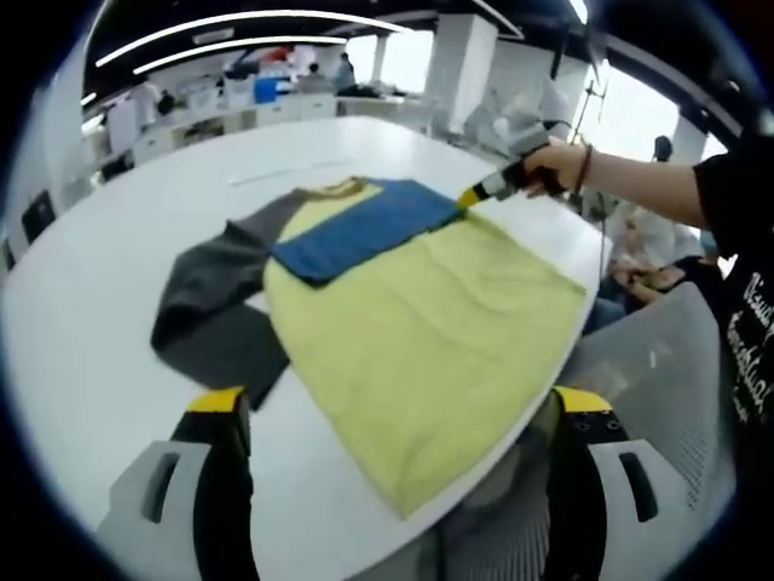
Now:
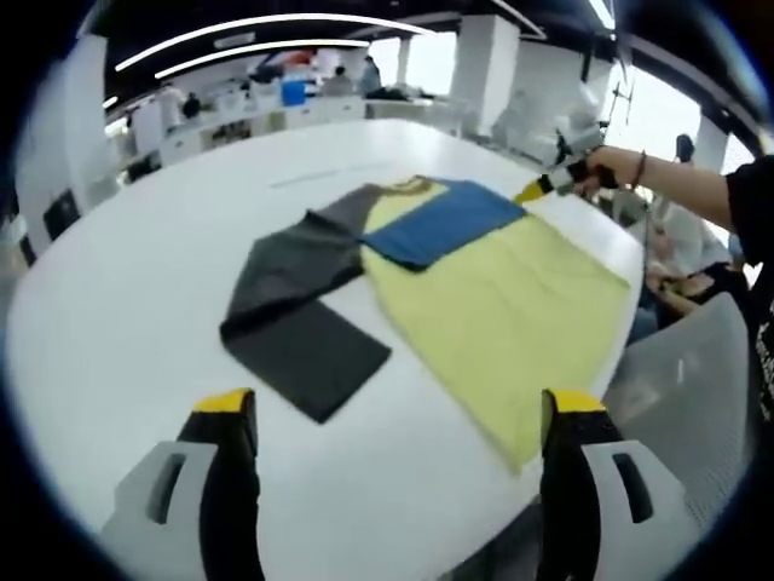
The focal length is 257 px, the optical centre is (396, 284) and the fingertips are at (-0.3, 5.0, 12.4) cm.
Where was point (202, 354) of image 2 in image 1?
[135, 361]
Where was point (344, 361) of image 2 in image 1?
[260, 364]
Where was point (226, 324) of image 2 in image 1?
[153, 333]
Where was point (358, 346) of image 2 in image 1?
[274, 350]
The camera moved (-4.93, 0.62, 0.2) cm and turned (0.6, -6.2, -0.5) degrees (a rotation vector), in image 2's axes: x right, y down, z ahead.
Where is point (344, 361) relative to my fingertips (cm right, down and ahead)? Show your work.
Match in image 1: (260, 364)
Lens distortion: too large to triangulate
Estimated depth ≈ 19.5 cm
Right of the camera ≈ -4.2 cm
Down from the camera ≈ 6.1 cm
Offset = (right, down, depth) - fingertips = (-4.2, 6.1, 19.5) - (-0.3, 5.0, 12.4) = (-3.9, 1.1, 7.1) cm
Between the fingers? no
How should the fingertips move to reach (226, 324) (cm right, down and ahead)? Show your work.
Match in image 1: (153, 333)
Lens distortion: too large to triangulate
Estimated depth ≈ 19.2 cm
Right of the camera ≈ -15.3 cm
Down from the camera ≈ 3.6 cm
Offset = (right, down, depth) - fingertips = (-15.3, 3.6, 19.2) - (-0.3, 5.0, 12.4) = (-15.0, -1.4, 6.8) cm
Between the fingers? no
